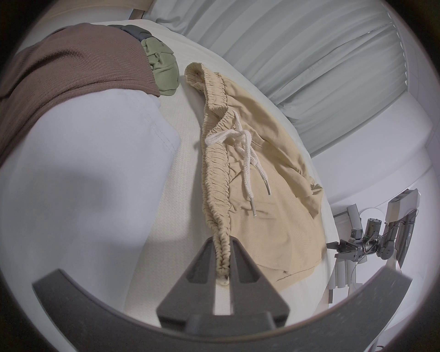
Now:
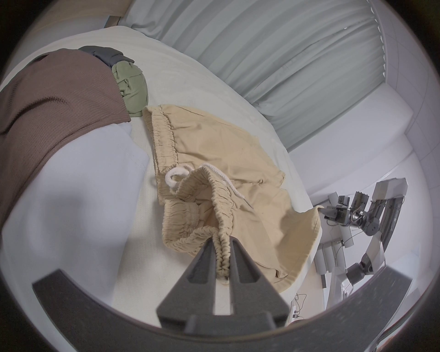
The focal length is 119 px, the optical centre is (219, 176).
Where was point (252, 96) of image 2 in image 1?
[277, 97]
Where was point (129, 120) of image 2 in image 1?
[158, 95]
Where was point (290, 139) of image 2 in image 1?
[312, 145]
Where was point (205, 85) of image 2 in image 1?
[234, 80]
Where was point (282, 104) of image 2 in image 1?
[307, 108]
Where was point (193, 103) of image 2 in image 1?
hidden
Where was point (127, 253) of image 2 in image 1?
[140, 269]
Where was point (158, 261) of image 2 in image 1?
hidden
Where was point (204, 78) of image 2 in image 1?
[231, 73]
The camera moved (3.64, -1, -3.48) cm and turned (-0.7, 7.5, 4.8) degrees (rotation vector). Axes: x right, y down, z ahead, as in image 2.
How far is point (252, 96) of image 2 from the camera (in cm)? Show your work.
In image 1: (277, 97)
Lens distortion: too large to triangulate
Depth by eye ≈ 112.2 cm
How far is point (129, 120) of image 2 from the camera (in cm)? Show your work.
In image 1: (158, 95)
Lens distortion: too large to triangulate
Depth by eye ≈ 13.7 cm
